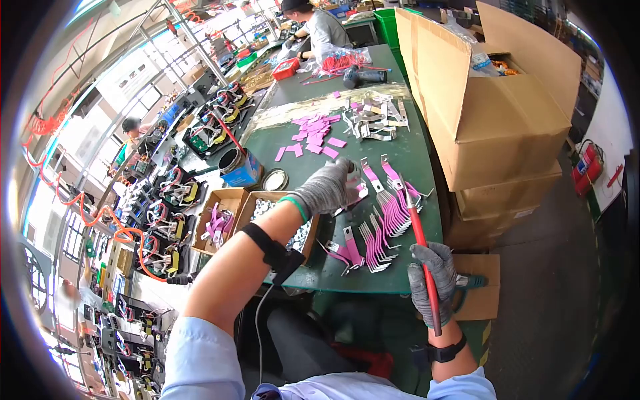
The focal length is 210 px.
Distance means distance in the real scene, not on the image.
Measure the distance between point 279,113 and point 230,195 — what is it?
1.368 feet

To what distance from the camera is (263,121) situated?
82.7 cm

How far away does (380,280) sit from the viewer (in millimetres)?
375

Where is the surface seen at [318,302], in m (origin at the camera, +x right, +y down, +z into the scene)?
(-0.050, 0.581, 1.061)

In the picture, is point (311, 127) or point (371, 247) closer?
point (371, 247)

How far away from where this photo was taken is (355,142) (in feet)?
1.89

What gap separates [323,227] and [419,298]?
0.27 m

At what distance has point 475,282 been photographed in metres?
0.67

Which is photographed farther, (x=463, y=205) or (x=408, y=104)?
(x=408, y=104)

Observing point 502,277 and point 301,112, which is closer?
point 301,112

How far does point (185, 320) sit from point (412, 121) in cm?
68.6

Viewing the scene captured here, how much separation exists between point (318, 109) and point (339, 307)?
1.00 metres

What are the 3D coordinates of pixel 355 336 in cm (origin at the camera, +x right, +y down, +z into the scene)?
(15.4, 73.1, 91.7)

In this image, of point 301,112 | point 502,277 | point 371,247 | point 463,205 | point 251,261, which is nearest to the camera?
point 251,261

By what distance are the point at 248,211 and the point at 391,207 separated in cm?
37.3

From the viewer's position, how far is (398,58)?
0.80 m

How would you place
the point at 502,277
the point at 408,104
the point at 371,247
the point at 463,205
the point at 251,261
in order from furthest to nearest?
1. the point at 502,277
2. the point at 408,104
3. the point at 463,205
4. the point at 371,247
5. the point at 251,261

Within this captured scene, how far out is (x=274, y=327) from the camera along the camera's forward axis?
0.57 meters

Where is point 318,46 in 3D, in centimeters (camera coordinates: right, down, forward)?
(-6.1, -107.6, 113.2)

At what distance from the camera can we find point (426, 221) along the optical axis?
15.54 inches

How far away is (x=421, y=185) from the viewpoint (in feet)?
1.44

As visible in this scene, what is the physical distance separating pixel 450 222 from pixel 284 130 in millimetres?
677

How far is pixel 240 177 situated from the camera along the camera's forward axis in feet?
1.91
